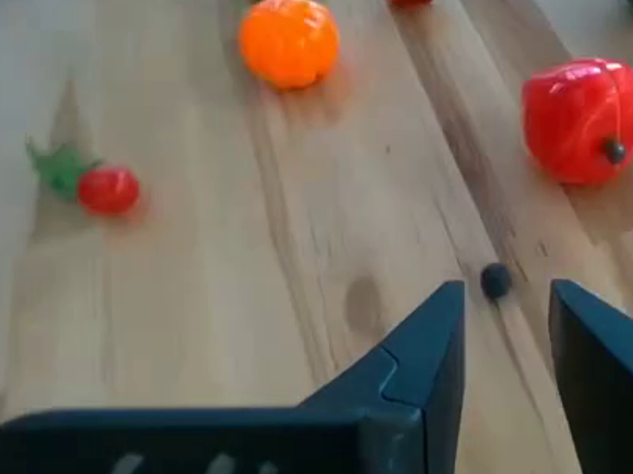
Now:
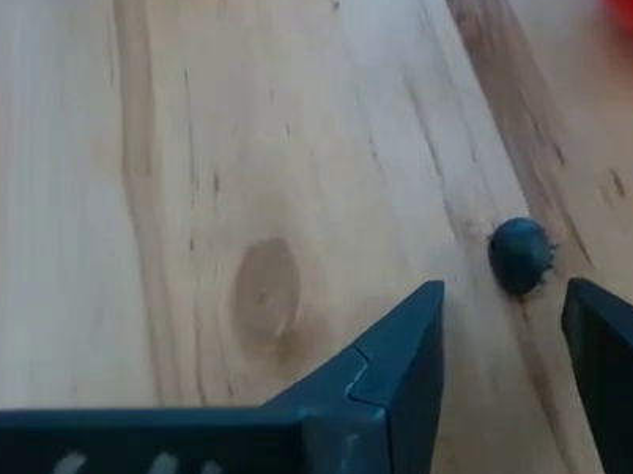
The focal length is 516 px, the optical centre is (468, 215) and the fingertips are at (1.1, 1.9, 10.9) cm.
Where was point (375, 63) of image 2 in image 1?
[413, 185]
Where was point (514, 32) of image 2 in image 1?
[488, 170]
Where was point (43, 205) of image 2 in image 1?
[226, 260]
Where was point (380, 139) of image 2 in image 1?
[419, 224]
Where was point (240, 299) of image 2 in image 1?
[350, 312]
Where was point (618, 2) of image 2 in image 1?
[539, 161]
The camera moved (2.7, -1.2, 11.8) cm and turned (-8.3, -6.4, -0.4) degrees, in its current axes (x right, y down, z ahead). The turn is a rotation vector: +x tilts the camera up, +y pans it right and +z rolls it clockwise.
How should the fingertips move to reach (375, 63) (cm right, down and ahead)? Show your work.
In image 1: (413, 185)
Lens distortion: small
Without the rotation = (413, 185) rotated by (8.3, 6.4, 0.4) degrees = (471, 109)
Disparity in x = 471 - 375 = 96 px
Pixels from centre = 471 - 468 = 3 px
Depth = (focal length × move right - pixels from centre × move ahead) / disparity = (516 × 2.7 - 3 × 11.8) / 96 = (1393.2 - 35.4) / 96 = 1357.8 / 96 = 14.1 cm
Right of the camera = (x - centre x) × depth / focal length = (375 - 468) × 14.1 / 516 = -2.5 cm
Down from the camera = (y - centre y) × depth / focal length = (63 - 215) × 14.1 / 516 = -4.2 cm
Offset = (right, down, depth) - fingertips = (-2.5, -4.2, 14.1) - (1.1, 1.9, 10.9) = (-3.6, -6.1, 3.2) cm
Would closing now pinch that exact spot? no
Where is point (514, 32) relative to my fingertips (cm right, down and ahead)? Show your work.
In image 1: (488, 170)
Lens distortion: small
Without the rotation = (488, 170) rotated by (8.3, 6.4, 0.4) degrees = (548, 93)
Disparity in y = 93 - 32 = 61 px
Pixels from centre = 93 - 215 = -122 px
Depth = (focal length × move down - pixels from centre × move ahead) / disparity = (516 × (-1.2) - (-122) × 11.8) / 61 = (-619.2 - (-1439.6)) / 61 = 820.4 / 61 = 13.4 cm
Right of the camera = (x - centre x) × depth / focal length = (514 - 468) × 13.4 / 516 = 1.2 cm
Down from the camera = (y - centre y) × depth / focal length = (32 - 215) × 13.4 / 516 = -4.8 cm
Offset = (right, down, depth) - fingertips = (1.2, -4.8, 13.4) - (1.1, 1.9, 10.9) = (0.1, -6.7, 2.5) cm
Would closing now pinch that exact spot? no
